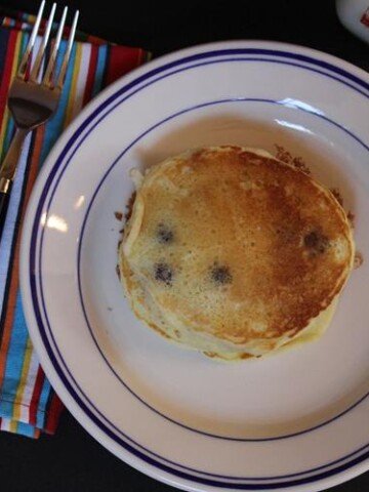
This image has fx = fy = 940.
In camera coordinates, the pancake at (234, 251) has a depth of 19.4 inches.
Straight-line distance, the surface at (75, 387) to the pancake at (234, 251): 4.6 inches.
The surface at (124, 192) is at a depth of 21.0 inches.
